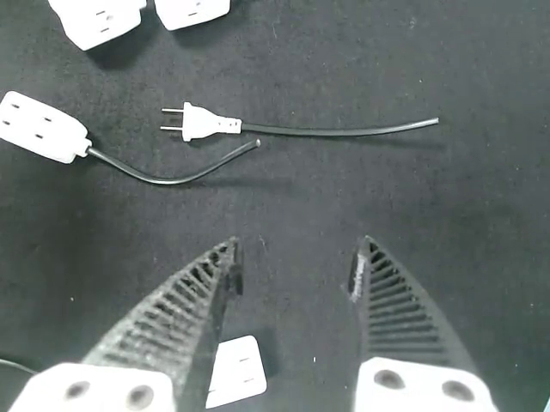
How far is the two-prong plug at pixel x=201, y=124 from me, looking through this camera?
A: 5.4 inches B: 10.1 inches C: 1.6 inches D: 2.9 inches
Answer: B
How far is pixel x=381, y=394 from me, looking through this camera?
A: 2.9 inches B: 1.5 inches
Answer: A
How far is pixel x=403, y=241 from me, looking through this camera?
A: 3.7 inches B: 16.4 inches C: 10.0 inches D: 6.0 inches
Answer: C
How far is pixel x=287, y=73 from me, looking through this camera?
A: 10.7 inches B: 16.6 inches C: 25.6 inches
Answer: A
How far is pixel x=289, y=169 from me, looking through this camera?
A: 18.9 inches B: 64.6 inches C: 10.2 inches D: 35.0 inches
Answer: C
